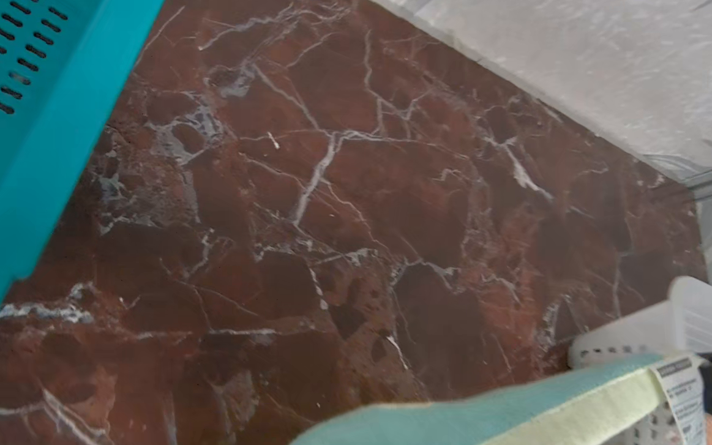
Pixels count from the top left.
1. Give me the depth of the surface at column 652, row 375. Tell me briefly.
Depth: 211 mm.
2. Relative to the camera, is the surface at column 6, row 213 nearer than the surface at column 213, row 41?
Yes.
3. which one is more distant the surface at column 588, row 89 or the surface at column 326, row 356
Answer in a sentence.
I think the surface at column 588, row 89.
4. Tell me the distance from the camera to the surface at column 264, row 381. Answer in a sentence.
The depth is 238 mm.
5. Depth estimate for the surface at column 433, row 285, please. Tell me briefly.
Looks like 343 mm.
6. How distant is the surface at column 264, row 381 from the surface at column 6, row 213? Answer in a sentence.
I get 167 mm.
7. What's the length of the vector from the surface at column 652, row 375 to the surface at column 326, row 356? Tell me briefly.
Close to 173 mm.
